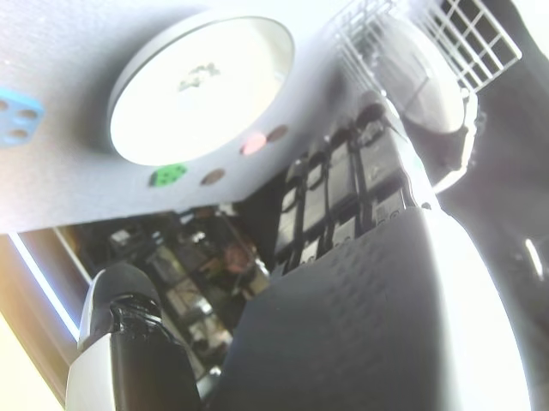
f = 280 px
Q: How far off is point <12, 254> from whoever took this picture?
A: 45 cm
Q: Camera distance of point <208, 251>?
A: 287 cm
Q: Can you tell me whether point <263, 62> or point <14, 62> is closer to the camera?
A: point <14, 62>
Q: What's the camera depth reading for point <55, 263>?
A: 51 cm
